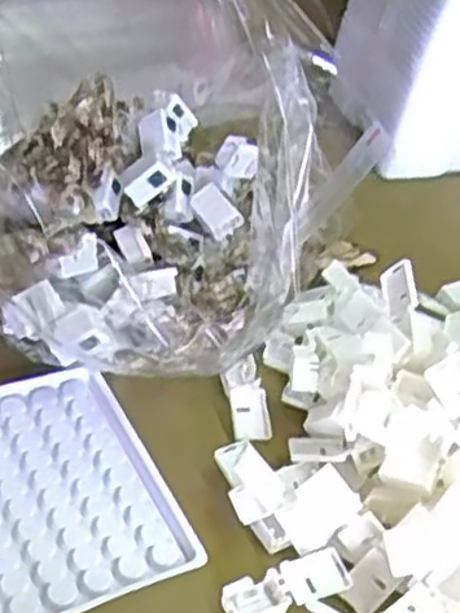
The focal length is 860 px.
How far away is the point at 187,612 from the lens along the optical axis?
34.7 centimetres

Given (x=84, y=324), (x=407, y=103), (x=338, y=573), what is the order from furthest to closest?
(x=407, y=103)
(x=84, y=324)
(x=338, y=573)

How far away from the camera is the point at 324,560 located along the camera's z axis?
1.206 ft

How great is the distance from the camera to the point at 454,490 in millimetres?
353

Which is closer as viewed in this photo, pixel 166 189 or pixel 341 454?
pixel 341 454

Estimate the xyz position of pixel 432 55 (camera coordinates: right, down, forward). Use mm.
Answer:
(131, -162, 578)

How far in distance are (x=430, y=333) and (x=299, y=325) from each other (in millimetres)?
73

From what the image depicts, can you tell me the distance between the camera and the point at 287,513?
1.231 ft

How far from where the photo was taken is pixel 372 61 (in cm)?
63.9

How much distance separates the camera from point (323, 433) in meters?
0.42

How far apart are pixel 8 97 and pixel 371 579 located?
420 millimetres

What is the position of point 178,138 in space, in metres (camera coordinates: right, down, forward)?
(-0.028, -0.090, 0.476)

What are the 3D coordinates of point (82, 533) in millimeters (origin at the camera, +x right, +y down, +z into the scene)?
(-65, 100, 368)

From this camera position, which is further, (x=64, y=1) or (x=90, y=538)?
(x=64, y=1)

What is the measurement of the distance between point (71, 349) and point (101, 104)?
13.7 cm

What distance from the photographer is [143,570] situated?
14.06 inches

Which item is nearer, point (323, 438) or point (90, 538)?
point (90, 538)

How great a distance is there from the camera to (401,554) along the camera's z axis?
34.7 centimetres

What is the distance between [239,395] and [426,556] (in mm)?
131

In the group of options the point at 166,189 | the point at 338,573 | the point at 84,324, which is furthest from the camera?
the point at 166,189

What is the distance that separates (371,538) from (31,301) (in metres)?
0.19

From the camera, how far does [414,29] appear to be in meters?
0.58

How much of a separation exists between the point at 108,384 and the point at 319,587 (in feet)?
0.49
